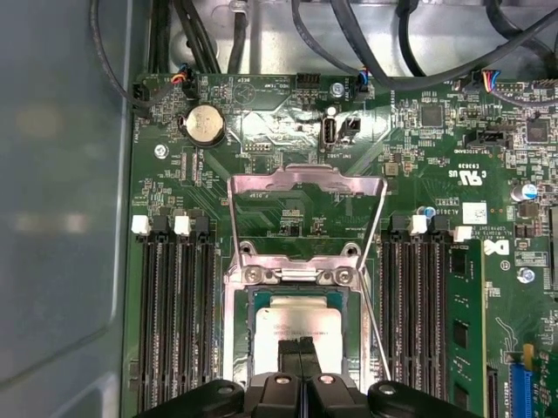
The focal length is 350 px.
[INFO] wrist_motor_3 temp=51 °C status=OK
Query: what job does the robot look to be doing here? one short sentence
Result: It seems to be working at the open CPU socket, either fitting or removing the processor or closing the socket frame.
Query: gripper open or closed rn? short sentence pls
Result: The gripper looks closed, with its fingertips together.
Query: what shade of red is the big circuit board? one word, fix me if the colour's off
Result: Green
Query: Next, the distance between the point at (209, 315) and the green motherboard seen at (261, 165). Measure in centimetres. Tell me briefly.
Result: The estimated distance from the green motherboard seen at (261, 165) to the point at (209, 315) is 8.3cm.
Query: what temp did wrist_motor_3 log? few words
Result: 51 °C
